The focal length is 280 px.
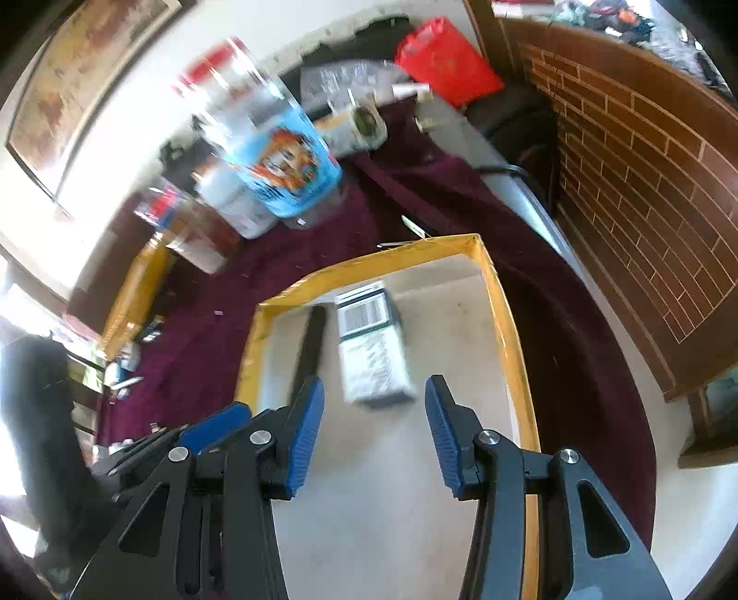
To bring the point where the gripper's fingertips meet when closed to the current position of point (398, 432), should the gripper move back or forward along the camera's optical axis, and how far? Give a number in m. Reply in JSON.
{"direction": "forward", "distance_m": 0.041}

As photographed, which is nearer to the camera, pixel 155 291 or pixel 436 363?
pixel 436 363

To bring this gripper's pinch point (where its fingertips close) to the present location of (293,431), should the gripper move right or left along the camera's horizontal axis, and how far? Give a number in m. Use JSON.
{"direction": "left", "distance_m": 0.026}

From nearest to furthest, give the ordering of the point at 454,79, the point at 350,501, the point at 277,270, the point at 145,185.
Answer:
the point at 350,501 < the point at 277,270 < the point at 454,79 < the point at 145,185

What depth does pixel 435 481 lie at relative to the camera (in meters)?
0.147

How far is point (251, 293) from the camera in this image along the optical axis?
0.305 m

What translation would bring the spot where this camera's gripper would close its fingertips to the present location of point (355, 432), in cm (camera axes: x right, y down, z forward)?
(-1.1, 4.5, 5.3)

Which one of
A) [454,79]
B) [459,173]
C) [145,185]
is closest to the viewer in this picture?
[459,173]

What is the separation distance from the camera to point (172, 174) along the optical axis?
1164mm

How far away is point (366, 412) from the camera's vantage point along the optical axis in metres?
0.185

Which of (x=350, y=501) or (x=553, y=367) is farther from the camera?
(x=350, y=501)

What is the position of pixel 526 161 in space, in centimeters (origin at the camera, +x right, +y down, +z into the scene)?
(53.1, -51.2, 76.0)

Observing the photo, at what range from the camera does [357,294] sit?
0.191m

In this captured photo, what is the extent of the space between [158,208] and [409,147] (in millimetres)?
328

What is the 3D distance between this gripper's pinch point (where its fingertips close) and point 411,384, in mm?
58

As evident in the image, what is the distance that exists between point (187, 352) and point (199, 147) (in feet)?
4.484

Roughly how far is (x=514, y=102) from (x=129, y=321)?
1.125m

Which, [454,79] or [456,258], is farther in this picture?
[454,79]

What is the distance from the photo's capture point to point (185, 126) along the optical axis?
3.586 ft

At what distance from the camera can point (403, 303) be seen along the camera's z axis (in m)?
0.210

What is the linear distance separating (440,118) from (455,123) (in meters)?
0.029

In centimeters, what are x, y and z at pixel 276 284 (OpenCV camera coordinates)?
(-10.2, -3.0, 29.1)

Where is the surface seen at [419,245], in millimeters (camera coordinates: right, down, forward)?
(31, -43, 177)

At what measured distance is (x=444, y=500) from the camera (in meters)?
0.138

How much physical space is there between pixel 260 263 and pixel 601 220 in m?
0.957

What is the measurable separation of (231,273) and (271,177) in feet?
0.509

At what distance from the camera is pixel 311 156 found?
0.832 ft
